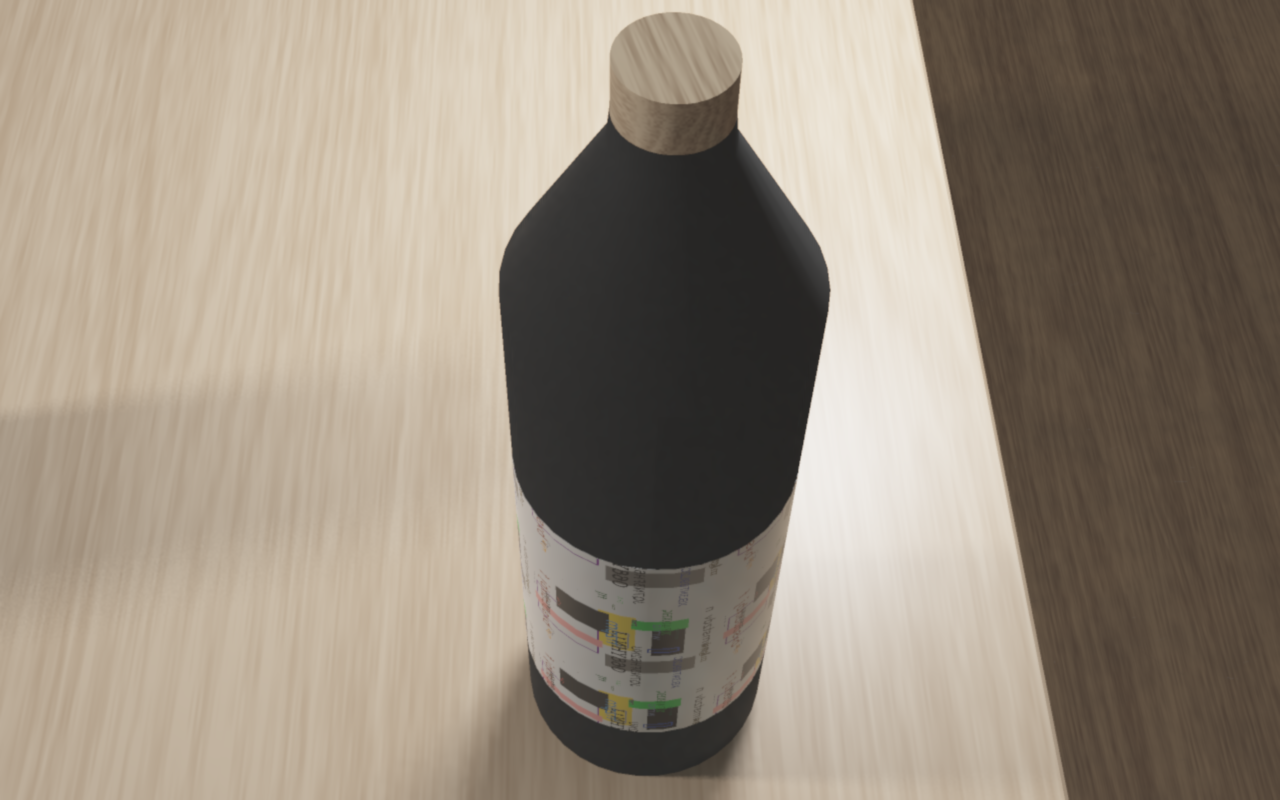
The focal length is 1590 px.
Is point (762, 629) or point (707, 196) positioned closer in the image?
point (707, 196)

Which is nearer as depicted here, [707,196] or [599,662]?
[707,196]

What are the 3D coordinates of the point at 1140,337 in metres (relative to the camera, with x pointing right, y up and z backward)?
(0.559, 0.070, -1.775)

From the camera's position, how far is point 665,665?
51.0 cm

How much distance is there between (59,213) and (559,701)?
0.355 m

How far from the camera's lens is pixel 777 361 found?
1.311ft

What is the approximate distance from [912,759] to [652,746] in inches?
3.99

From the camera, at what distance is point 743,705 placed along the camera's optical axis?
1.893ft

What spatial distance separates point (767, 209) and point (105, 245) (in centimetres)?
43.8

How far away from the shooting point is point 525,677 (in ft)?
1.992

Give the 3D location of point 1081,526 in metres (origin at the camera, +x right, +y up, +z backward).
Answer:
(0.453, -0.130, -1.631)

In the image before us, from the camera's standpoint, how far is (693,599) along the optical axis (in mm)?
476

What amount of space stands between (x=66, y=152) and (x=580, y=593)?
0.417 meters

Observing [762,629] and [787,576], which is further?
[787,576]

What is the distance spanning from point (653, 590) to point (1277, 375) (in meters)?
1.459

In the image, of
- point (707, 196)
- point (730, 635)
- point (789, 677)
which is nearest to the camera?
point (707, 196)

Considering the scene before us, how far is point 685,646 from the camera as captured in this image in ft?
1.645

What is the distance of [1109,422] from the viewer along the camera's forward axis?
1.707 metres

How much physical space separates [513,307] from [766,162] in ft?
1.247

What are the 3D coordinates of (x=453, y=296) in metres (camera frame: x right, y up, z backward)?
(-0.084, 0.047, -0.714)

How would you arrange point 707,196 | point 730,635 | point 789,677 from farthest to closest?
point 789,677 > point 730,635 > point 707,196

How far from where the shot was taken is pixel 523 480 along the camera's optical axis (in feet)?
1.523

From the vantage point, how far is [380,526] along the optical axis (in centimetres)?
64.4
